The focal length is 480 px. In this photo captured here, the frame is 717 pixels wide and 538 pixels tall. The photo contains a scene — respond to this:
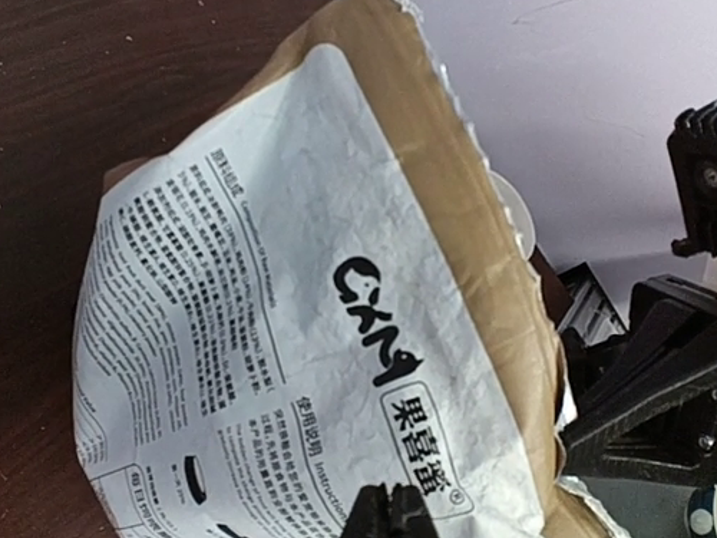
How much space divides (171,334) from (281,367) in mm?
47

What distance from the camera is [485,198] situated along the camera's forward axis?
0.397 feet

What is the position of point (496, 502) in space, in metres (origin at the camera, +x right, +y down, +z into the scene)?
(0.037, 0.065, 0.119)

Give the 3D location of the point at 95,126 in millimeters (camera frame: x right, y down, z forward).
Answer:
(-235, -124, 373)

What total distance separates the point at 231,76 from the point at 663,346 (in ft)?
1.531

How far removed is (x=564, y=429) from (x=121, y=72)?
46.7 centimetres

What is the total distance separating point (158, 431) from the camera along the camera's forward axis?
0.161 m

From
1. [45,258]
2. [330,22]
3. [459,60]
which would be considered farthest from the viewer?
[459,60]

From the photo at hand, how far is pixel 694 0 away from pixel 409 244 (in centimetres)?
54.3

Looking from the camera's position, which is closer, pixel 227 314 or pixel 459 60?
pixel 227 314

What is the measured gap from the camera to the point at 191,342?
156 millimetres

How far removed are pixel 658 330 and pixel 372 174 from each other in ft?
0.396

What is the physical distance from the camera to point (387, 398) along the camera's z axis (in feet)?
0.416

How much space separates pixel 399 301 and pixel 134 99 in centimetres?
39.1

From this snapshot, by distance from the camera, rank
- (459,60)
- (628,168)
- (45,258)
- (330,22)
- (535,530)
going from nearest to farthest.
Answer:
(535,530), (330,22), (45,258), (628,168), (459,60)

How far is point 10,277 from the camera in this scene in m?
0.295

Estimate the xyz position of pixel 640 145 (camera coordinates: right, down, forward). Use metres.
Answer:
(0.353, -0.154, 0.520)

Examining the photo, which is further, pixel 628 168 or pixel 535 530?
pixel 628 168

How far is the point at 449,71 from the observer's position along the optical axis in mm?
644

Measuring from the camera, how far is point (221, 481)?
143 millimetres

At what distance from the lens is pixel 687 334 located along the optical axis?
14.9cm

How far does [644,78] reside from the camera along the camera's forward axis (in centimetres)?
48.0

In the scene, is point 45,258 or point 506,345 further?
point 45,258
